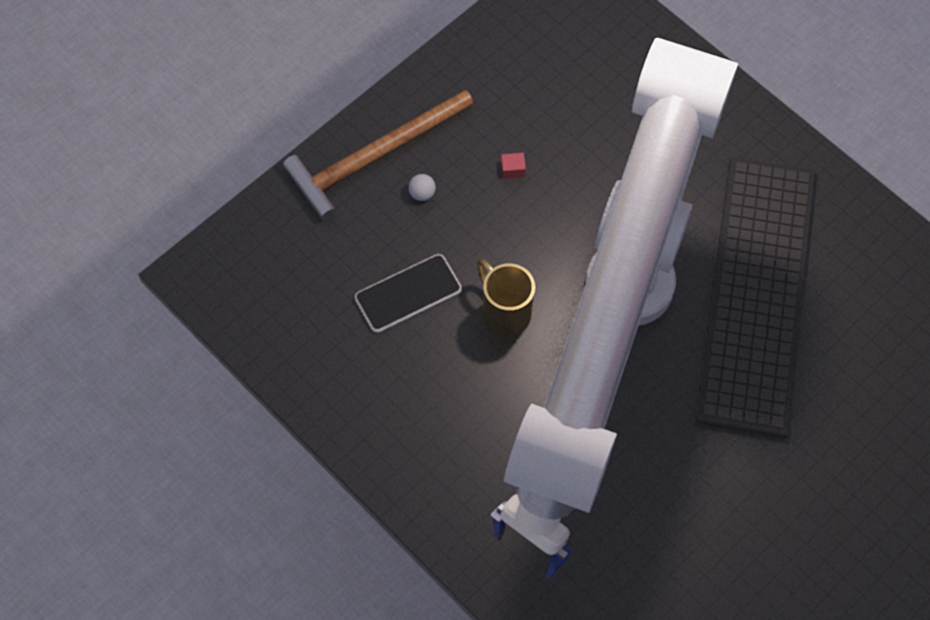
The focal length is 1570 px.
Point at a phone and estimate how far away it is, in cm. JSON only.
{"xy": [408, 293], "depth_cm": 230.2}
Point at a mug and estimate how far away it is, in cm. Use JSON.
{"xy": [507, 297], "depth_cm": 230.4}
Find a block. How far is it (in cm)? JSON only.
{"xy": [512, 166], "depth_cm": 237.2}
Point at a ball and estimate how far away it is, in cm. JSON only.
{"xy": [421, 187], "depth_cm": 234.2}
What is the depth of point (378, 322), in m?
2.282
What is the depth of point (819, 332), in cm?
228.8
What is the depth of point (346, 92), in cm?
316.7
